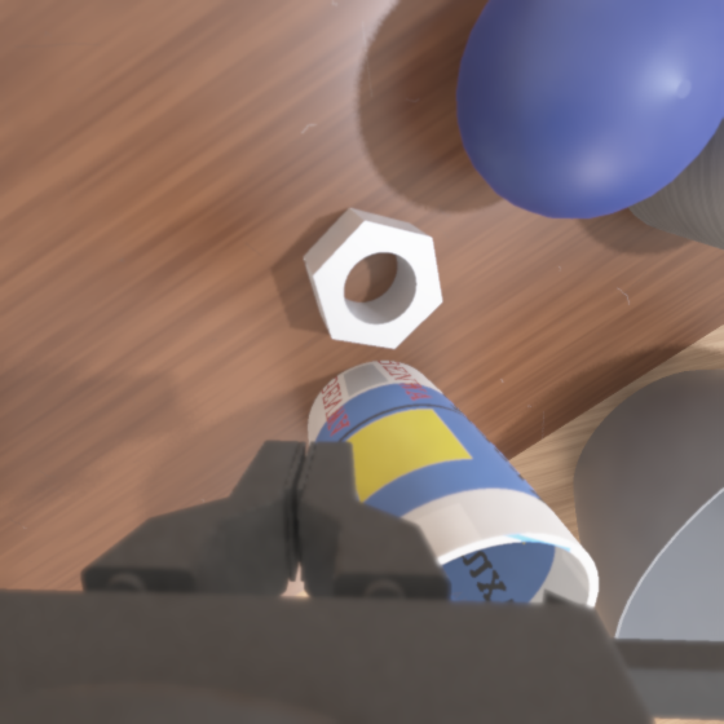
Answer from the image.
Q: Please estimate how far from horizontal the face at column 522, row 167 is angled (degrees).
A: 63 degrees
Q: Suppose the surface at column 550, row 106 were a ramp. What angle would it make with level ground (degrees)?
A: 50 degrees
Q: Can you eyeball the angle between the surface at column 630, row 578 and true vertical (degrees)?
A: 13 degrees
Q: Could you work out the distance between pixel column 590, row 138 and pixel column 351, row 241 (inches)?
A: 2.7 inches
